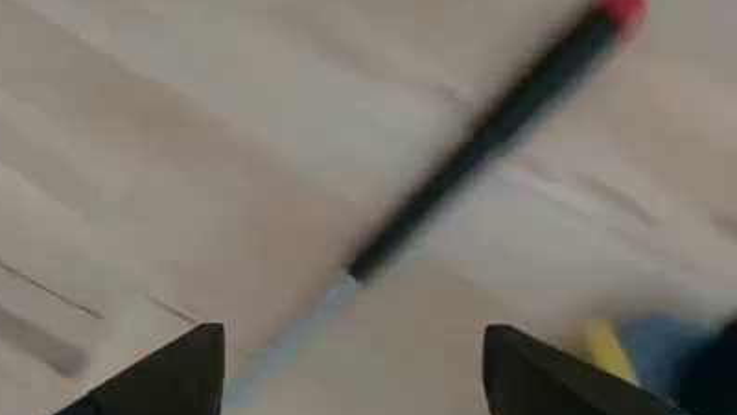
What's the straight distance from the spot at [159, 181] over to the spot at [24, 238]? Answer in millimetres.
45 millimetres
I need to know: is the spot at [24, 238] nearer the camera than the spot at [638, 403] is? Reply YES or NO.
NO
Distance of the spot at [80, 244] from camera < 100 millimetres? Reply YES or NO.
NO
Depth of the spot at [384, 98] from the viewer? Answer in millimetres.
183 millimetres
